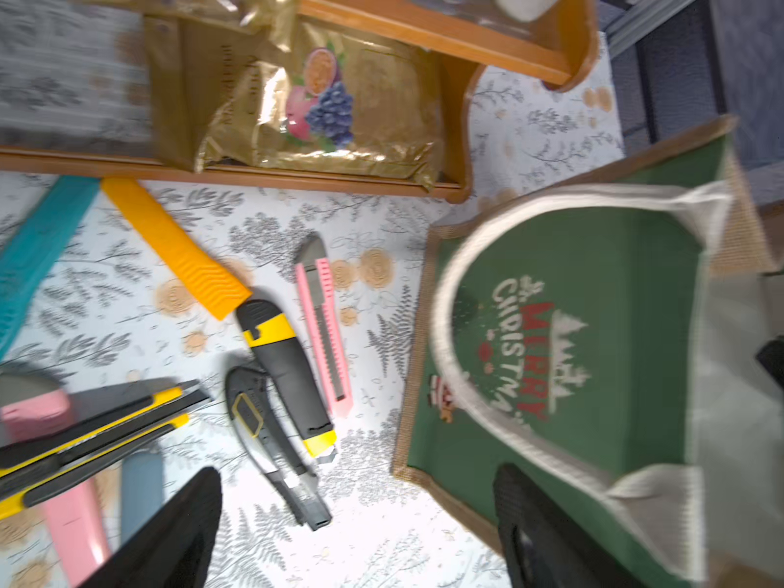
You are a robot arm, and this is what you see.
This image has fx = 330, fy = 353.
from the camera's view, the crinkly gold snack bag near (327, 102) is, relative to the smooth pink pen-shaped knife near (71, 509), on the right.
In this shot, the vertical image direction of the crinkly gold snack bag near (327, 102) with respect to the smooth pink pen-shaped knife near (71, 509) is up.
